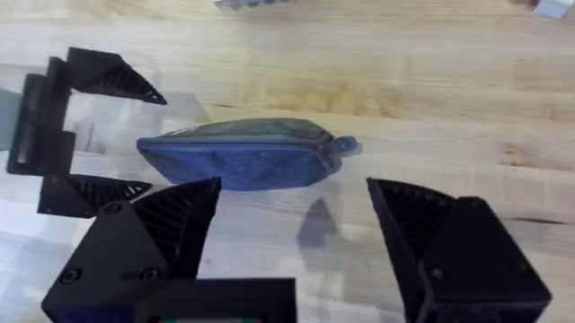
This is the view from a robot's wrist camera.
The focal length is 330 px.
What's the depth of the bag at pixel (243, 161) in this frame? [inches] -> Roughly 14.3 in.
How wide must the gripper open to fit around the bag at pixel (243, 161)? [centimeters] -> Approximately 8.8 cm.
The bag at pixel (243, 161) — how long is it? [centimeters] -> It's 24.9 cm long.
